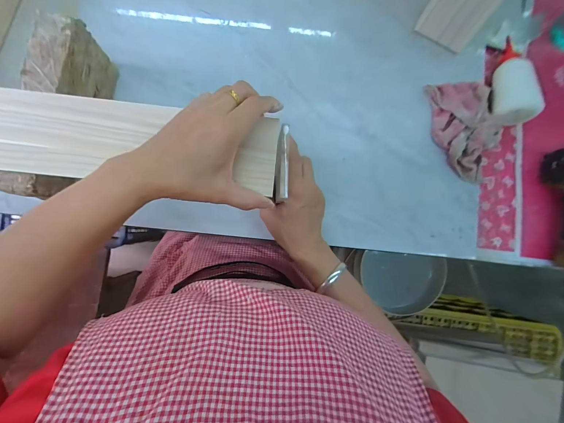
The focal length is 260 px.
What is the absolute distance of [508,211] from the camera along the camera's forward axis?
453mm

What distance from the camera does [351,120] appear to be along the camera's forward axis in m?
0.43

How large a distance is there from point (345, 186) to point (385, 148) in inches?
3.62

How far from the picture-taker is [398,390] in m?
0.18

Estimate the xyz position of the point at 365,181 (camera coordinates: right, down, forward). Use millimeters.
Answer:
(136, -48, 430)

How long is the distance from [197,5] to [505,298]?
1.52m

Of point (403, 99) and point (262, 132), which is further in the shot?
point (403, 99)

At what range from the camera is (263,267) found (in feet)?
1.29

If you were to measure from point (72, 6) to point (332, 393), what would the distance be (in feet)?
1.94

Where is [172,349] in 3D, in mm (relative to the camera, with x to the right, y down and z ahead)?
(-70, 89, 169)

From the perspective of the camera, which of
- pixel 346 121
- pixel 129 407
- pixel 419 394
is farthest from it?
pixel 346 121

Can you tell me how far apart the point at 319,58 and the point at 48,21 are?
1.139ft

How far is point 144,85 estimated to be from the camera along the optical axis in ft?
1.34

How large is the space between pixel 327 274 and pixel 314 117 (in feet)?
0.81

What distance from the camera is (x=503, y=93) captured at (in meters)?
0.44

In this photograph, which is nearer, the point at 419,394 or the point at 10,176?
the point at 419,394

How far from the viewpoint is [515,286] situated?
1.05 metres

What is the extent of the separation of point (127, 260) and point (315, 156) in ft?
3.11

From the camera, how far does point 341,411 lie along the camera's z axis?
0.521 feet

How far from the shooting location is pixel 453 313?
32.75 inches

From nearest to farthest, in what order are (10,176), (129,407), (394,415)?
(129,407)
(394,415)
(10,176)

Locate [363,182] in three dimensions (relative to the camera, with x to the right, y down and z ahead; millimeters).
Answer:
(133, -47, 430)

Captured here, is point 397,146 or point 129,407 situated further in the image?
point 397,146
